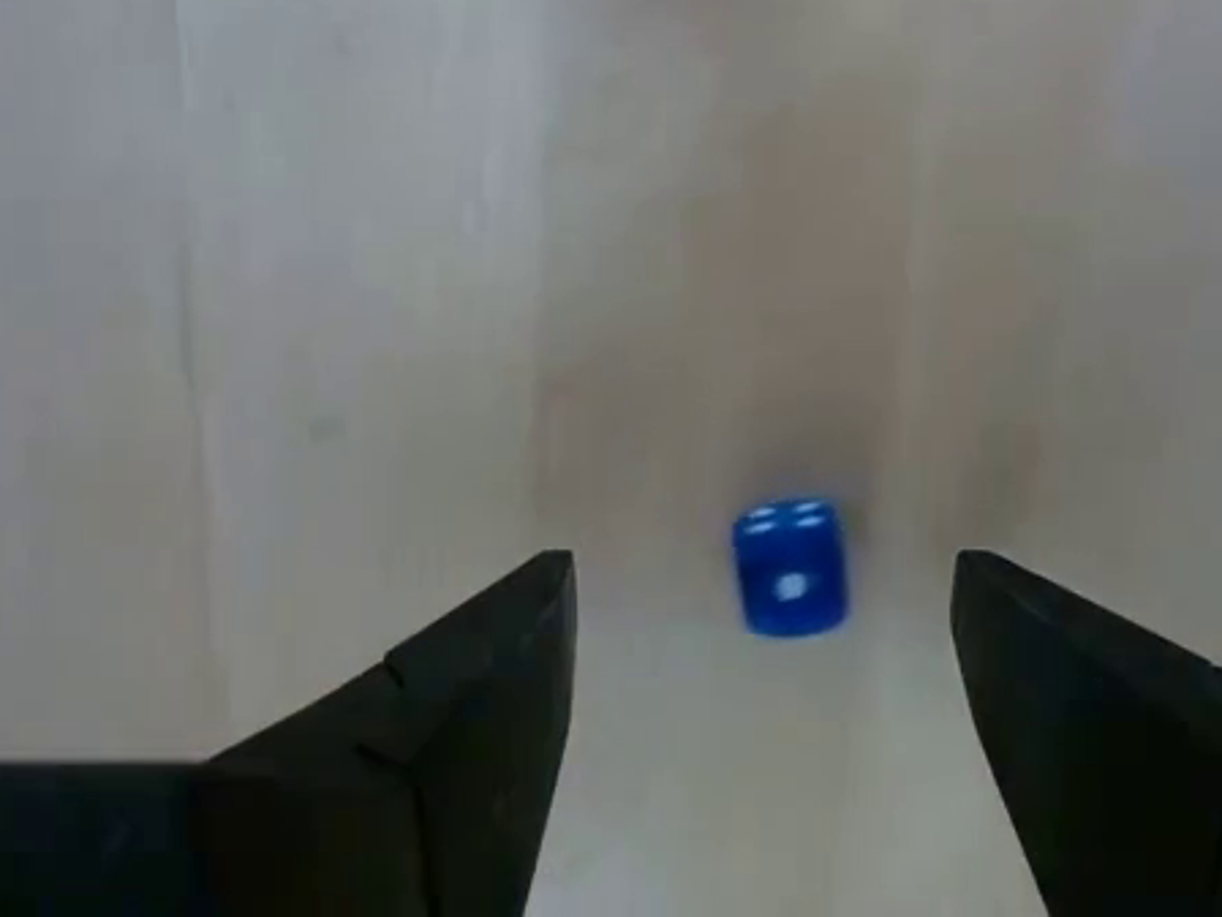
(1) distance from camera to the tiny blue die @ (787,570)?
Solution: It's about 11.9 centimetres away.
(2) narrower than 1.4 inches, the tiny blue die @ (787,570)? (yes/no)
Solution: yes
